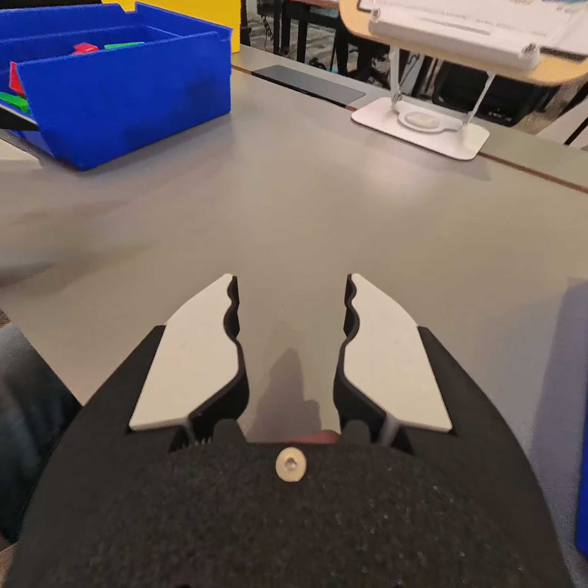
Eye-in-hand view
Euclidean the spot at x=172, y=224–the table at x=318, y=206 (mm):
166
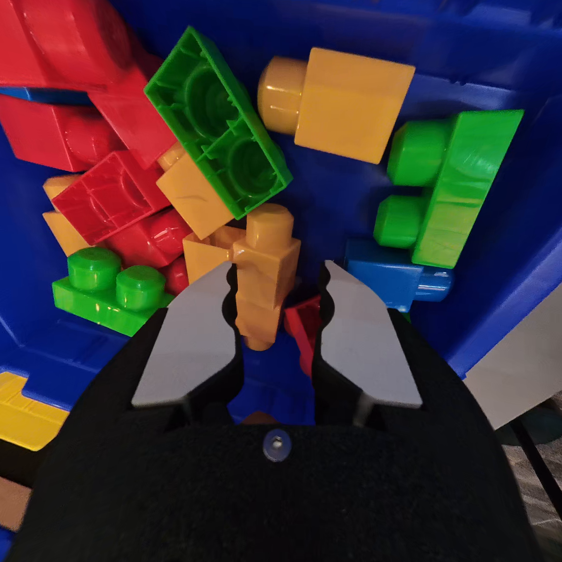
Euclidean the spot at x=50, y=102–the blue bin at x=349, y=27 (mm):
145
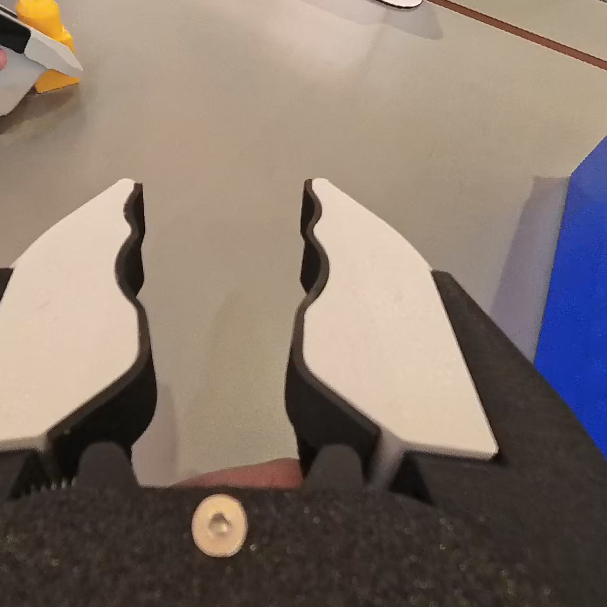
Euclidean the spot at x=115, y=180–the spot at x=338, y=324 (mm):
230
